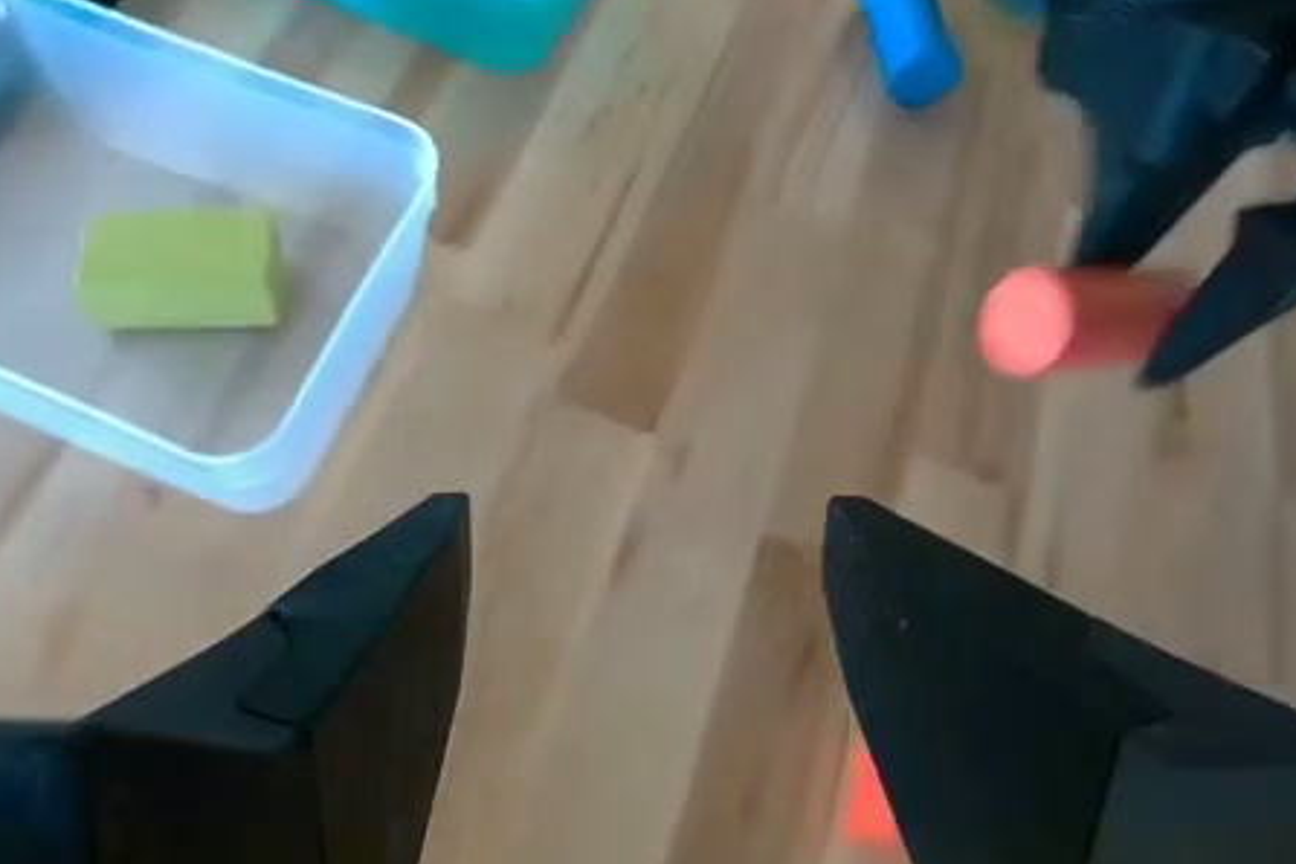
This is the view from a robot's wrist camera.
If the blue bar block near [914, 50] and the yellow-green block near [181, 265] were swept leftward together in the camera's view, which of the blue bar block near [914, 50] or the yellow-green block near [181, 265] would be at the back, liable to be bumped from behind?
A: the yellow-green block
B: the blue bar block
B
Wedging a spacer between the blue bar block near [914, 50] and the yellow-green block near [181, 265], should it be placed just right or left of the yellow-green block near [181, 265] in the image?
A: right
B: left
A
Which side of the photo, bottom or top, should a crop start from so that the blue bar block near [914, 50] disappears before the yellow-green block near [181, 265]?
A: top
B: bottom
A
